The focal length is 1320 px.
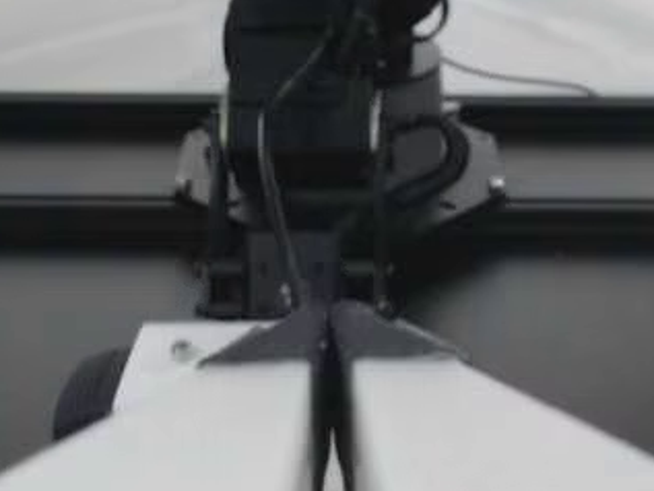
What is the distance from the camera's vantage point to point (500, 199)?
2.533 feet

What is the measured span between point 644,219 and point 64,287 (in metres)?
0.335

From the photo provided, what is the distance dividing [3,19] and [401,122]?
0.409m

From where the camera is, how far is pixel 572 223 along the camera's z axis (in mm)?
771

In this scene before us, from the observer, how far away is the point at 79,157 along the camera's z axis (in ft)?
2.875

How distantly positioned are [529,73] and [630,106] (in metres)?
0.121

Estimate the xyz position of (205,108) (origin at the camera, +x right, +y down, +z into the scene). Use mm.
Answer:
(-85, -96, 924)

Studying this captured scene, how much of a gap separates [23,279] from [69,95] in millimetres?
240

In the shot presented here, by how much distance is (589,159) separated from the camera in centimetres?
86.2

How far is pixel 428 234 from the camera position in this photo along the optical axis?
2.431 ft

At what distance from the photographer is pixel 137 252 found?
75.7cm

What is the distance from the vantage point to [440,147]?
2.496 ft

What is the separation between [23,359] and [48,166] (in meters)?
0.237

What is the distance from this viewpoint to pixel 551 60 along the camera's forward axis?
1004mm

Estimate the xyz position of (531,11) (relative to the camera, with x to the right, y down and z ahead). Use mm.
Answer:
(154, -177, 994)

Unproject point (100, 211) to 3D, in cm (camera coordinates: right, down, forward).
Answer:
(-13.3, -2.0, 77.5)

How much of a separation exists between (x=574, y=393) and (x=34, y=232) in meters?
0.337

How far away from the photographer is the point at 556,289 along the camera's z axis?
0.714 metres
